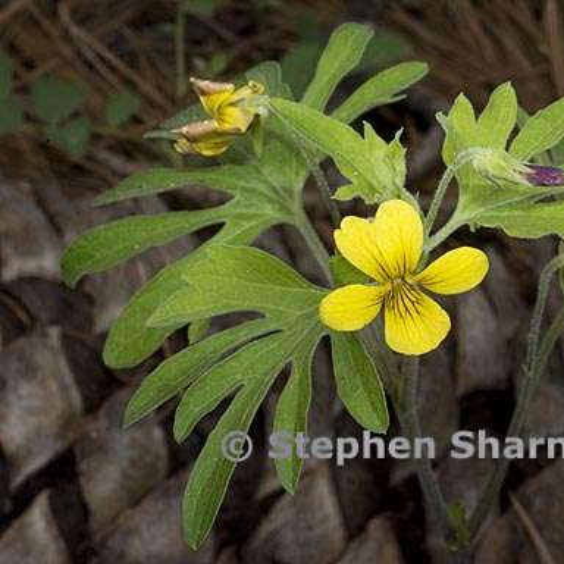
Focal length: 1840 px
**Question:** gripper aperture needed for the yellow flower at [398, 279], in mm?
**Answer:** The yellow flower at [398, 279]: about 18 mm.

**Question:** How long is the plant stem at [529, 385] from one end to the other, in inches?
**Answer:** My estimate is 1.7 in.

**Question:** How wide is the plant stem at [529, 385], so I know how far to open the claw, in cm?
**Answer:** Roughly 0.2 cm.

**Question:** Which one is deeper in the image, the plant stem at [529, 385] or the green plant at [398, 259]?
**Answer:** The plant stem, I'd say.

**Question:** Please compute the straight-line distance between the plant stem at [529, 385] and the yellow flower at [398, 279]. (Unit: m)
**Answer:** ~0.040 m

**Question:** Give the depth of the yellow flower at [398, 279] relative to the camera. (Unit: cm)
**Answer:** Looks like 23.8 cm.

